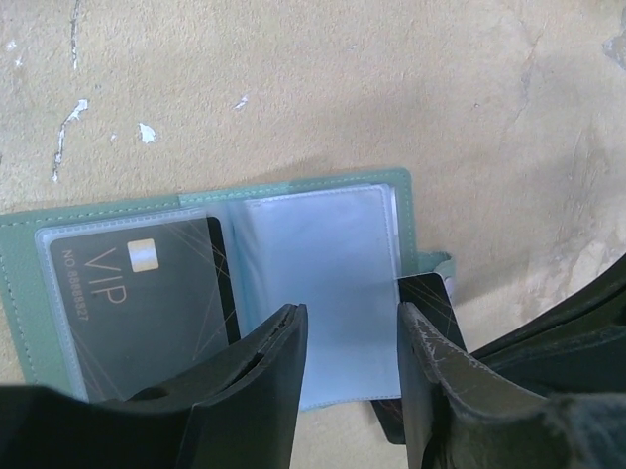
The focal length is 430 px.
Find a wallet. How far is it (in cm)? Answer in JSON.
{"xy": [198, 259], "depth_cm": 15.7}
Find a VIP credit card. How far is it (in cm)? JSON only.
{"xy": [140, 274], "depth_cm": 14.9}
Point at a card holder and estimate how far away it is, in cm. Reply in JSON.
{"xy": [12, 230], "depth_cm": 13.8}
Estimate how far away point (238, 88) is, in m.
0.167
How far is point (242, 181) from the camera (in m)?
0.172
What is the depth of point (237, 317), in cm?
16.6
